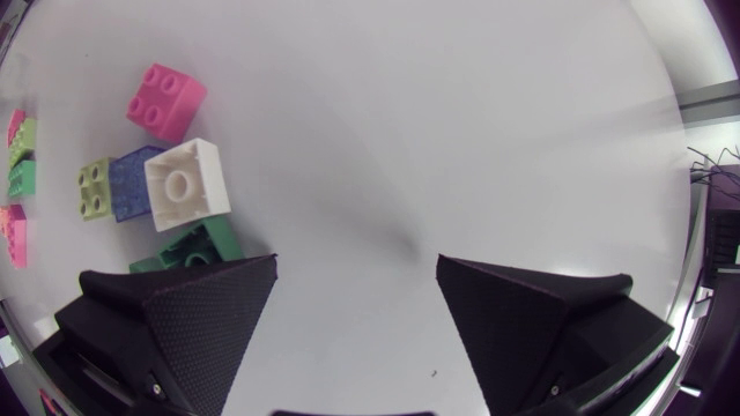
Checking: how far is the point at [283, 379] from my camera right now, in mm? 113 millimeters
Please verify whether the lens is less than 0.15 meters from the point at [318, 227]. yes
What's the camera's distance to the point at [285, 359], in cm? 11.3 centimeters
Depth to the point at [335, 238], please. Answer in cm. 11.6 centimeters
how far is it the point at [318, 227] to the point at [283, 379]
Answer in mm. 89 millimeters
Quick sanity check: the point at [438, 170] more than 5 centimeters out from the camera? yes
